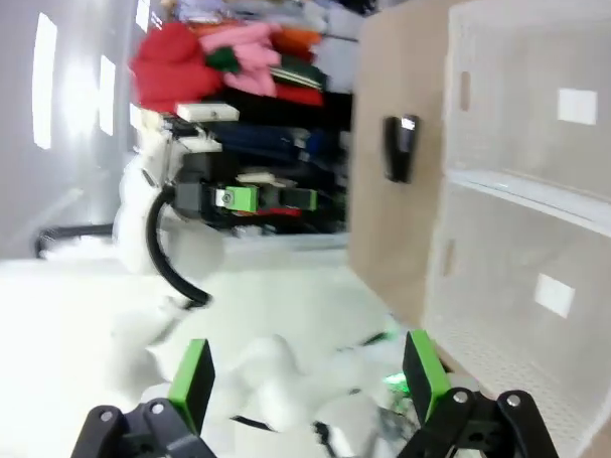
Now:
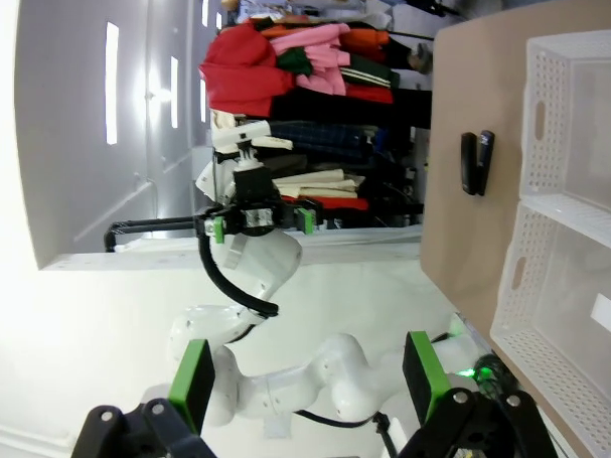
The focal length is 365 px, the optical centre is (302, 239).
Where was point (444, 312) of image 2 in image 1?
[377, 314]
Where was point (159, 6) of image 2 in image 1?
[98, 6]
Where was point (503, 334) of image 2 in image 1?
[437, 326]
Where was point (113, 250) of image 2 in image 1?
[43, 256]
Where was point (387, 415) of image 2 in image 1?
[326, 424]
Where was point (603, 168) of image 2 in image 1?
[538, 138]
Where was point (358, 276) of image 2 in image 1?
[289, 281]
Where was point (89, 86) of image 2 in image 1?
[23, 87]
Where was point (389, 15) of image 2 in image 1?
[325, 20]
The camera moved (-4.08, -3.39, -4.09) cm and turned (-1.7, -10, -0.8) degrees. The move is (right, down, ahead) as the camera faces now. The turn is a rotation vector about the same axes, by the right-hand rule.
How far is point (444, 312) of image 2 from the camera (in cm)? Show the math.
Match in image 1: (377, 314)
Lens distortion: too large to triangulate
Depth by eye ≈ 213.0 cm
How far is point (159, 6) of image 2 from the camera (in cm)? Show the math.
Match in image 1: (98, 6)
Lens distortion: too large to triangulate
Depth by eye ≈ 339.2 cm
